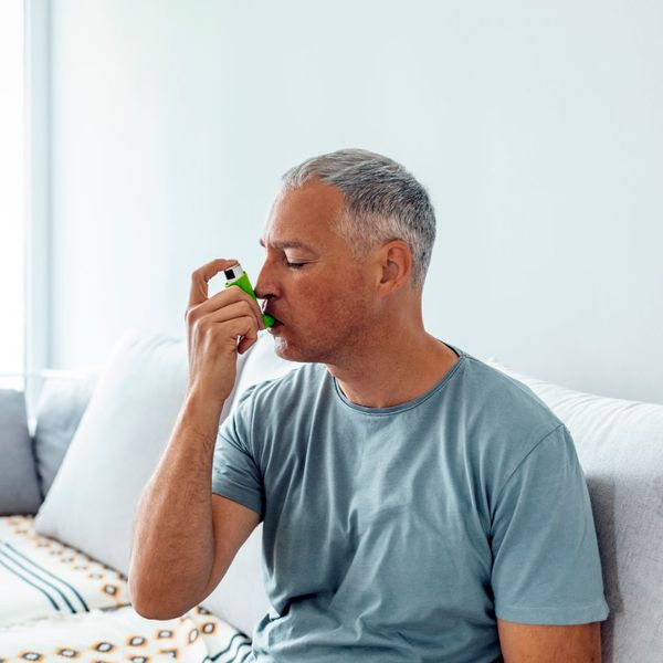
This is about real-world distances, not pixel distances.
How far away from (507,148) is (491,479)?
0.80 m

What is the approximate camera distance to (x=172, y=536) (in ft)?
4.33

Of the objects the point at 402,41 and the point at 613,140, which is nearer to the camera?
the point at 613,140

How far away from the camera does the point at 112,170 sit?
3229 millimetres

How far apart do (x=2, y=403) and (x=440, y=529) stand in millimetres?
1862

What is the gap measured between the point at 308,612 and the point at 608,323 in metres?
0.69

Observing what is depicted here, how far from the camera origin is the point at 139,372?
2336mm

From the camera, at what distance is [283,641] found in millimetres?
1358

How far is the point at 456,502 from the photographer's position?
1.21 metres

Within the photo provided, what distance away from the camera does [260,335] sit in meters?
2.10

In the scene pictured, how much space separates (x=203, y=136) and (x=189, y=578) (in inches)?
65.5

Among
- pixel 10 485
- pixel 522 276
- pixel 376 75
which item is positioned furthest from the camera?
pixel 10 485

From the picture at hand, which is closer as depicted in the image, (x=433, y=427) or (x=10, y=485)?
(x=433, y=427)

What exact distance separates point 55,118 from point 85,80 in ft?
0.94

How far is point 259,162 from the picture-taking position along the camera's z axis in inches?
98.4

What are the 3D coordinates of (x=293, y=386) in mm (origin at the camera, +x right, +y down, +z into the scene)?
(-56, 80, 1462)

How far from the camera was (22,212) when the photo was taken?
372cm

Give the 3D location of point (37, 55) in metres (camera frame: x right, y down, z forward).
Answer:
(-1.08, -1.01, 3.65)

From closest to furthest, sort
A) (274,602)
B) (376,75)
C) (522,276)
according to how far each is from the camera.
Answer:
(274,602), (522,276), (376,75)

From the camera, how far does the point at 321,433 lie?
1386 millimetres

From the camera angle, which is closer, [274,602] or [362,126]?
[274,602]

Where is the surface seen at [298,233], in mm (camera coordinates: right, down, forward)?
(-43, -128, 1306)

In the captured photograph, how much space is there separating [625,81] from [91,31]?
227cm
